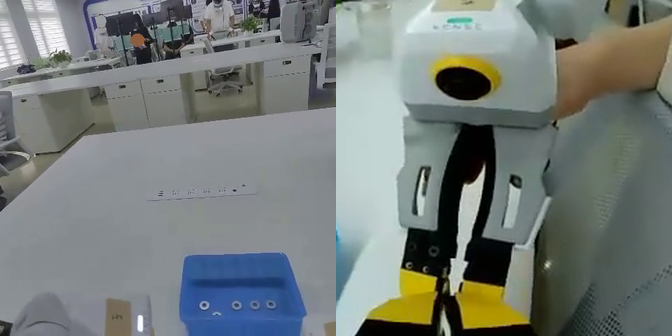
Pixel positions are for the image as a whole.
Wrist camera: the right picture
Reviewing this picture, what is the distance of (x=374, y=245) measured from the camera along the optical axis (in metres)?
0.259

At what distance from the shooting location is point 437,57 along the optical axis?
99mm

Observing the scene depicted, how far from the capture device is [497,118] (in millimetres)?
140

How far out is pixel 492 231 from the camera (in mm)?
139

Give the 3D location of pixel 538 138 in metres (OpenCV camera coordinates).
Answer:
(0.018, -0.015, 0.149)

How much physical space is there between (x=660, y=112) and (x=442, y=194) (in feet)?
0.655

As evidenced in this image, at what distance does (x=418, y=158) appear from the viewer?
150 mm

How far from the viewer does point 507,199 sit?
14.3 cm

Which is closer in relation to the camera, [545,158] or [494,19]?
[494,19]

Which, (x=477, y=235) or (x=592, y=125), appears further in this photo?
(x=592, y=125)

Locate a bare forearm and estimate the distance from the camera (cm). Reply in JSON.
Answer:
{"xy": [600, 67], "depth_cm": 21.8}

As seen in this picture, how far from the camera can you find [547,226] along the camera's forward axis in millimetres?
326

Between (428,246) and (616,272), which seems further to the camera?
(616,272)

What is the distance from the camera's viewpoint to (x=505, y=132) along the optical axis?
0.494 ft

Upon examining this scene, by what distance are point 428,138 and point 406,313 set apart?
9.4 cm

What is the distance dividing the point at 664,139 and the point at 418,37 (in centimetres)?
21.4

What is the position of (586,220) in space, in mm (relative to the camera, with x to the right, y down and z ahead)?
(87, 54, 293)

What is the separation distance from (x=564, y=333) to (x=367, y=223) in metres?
0.230
